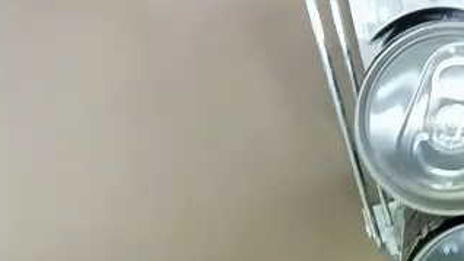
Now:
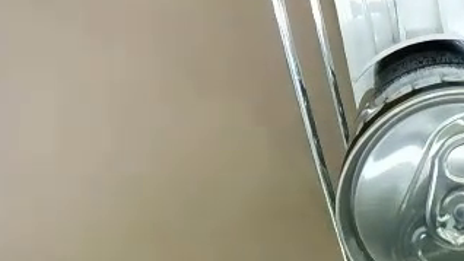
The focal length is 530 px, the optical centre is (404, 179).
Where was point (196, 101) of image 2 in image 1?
[225, 84]
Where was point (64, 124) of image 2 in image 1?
[104, 110]
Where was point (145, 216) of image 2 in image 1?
[177, 192]
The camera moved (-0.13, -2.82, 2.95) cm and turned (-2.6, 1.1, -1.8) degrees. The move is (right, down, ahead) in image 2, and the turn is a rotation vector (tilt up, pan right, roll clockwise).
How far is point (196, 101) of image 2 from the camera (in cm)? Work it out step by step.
Match in image 1: (225, 84)
Lens distortion: too large to triangulate
Depth by eye ≈ 22.5 cm
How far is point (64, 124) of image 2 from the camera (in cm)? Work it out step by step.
Match in image 1: (104, 110)
Lens distortion: too large to triangulate
Depth by eye ≈ 22.7 cm
